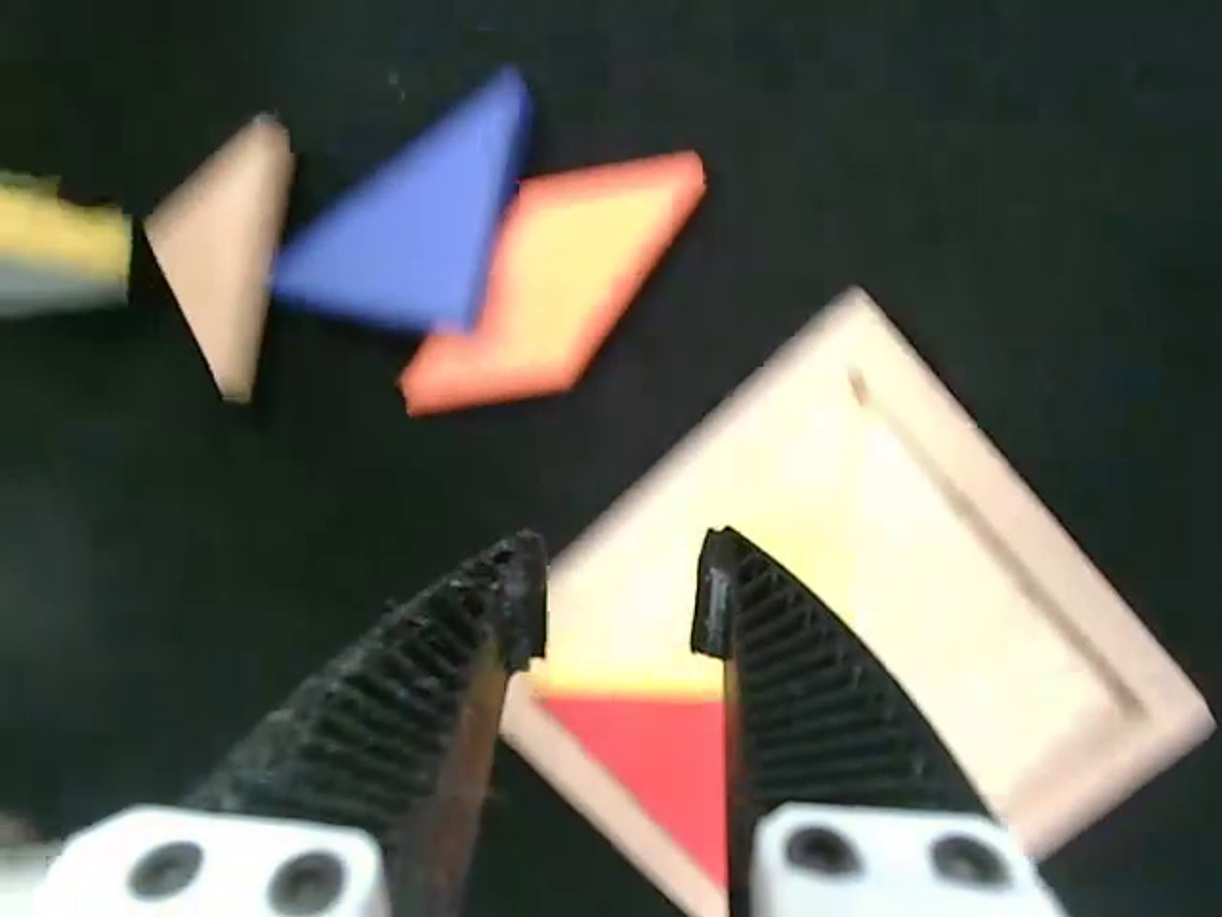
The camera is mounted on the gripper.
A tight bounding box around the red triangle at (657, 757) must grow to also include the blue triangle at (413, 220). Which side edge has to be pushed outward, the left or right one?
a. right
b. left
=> b
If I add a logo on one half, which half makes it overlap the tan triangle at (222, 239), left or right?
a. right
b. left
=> b
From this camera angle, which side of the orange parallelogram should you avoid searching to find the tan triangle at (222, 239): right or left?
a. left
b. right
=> b
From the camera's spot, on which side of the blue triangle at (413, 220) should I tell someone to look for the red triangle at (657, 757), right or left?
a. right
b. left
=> a
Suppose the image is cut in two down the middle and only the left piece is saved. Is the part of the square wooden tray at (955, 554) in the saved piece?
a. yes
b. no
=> b
